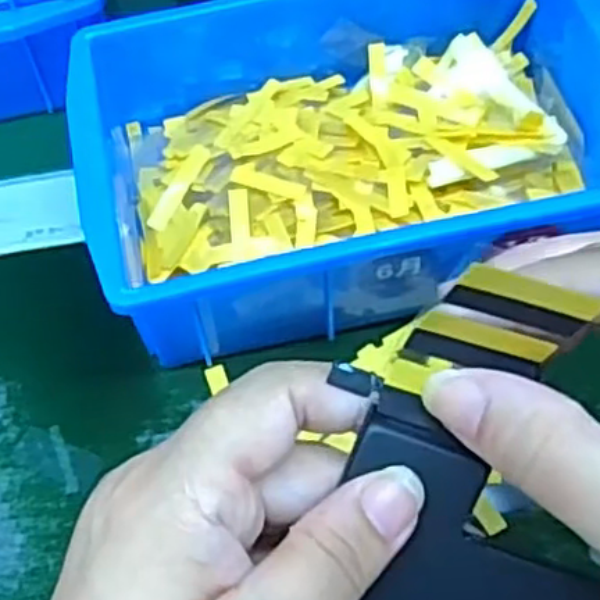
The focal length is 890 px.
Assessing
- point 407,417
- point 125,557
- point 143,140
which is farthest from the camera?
point 143,140

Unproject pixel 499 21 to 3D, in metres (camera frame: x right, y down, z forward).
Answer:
(0.084, -0.118, 0.387)

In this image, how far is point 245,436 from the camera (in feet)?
0.62

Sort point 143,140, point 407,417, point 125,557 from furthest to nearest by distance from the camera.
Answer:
point 143,140
point 407,417
point 125,557

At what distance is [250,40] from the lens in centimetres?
38.0

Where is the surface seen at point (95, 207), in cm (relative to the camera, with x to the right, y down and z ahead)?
(-7.1, -3.2, 30.5)

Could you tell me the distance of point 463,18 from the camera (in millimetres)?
387

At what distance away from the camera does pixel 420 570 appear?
21.2 cm

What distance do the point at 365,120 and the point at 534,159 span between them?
0.07 meters

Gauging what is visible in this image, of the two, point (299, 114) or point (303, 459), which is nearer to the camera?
point (303, 459)

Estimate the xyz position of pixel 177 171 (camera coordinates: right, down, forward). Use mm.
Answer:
(-50, -52, 357)

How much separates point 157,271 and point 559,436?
0.20 metres

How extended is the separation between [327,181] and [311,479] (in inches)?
6.57

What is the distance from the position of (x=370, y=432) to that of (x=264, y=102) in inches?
8.15

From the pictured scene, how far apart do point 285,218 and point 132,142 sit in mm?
93

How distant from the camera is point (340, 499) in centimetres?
19.6

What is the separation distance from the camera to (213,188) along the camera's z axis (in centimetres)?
35.2

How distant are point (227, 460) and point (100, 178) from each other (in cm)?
15.8

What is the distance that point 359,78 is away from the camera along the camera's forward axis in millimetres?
389

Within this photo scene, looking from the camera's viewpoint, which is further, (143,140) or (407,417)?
(143,140)

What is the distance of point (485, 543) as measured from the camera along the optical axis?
20.9 cm

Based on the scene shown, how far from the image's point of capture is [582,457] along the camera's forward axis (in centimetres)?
17.5
